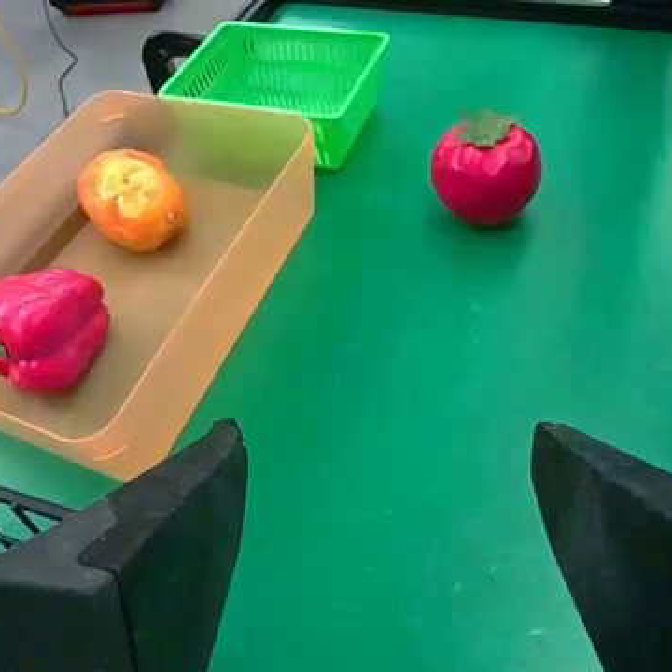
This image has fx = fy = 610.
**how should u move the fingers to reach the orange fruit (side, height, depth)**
14.5cm to the left, then 0.9cm up, then 30.6cm forward.

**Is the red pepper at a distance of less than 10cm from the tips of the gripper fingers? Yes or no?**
No.

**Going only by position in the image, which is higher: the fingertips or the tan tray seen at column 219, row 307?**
The tan tray seen at column 219, row 307.

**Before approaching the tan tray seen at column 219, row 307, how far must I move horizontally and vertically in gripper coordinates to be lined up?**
7.7cm to the left, then 4.2cm down.

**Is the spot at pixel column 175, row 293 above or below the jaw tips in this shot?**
Above.

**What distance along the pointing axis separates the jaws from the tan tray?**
22.9cm.

